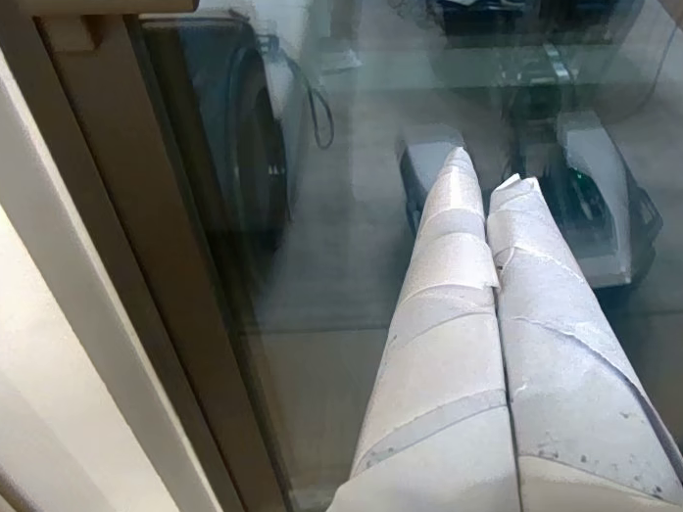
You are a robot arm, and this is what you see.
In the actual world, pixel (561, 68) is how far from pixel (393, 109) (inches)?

6.5

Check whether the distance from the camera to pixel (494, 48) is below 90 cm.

Yes.

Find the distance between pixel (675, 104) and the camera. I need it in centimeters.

59.6

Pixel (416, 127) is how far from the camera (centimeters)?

63.3

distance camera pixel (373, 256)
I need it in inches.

30.0

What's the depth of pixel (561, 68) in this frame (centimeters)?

57.7

